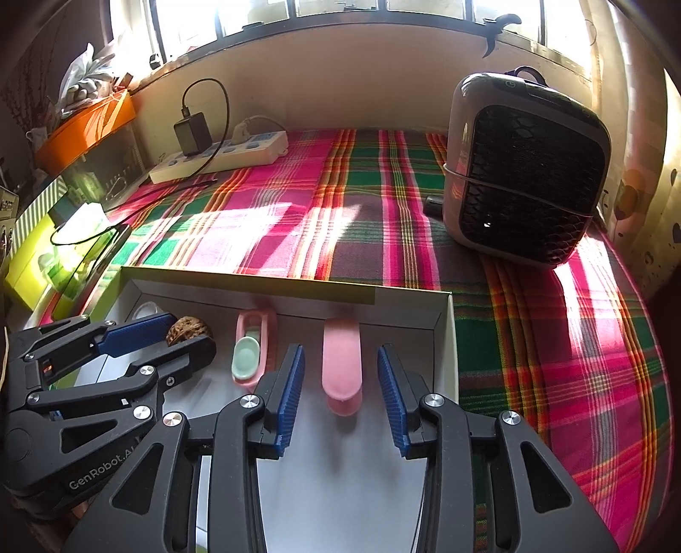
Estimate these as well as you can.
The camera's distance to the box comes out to 95 mm.
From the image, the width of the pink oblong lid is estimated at 17 mm.
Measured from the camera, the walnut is 134 mm away.
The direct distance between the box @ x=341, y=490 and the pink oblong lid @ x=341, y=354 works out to 68 mm.
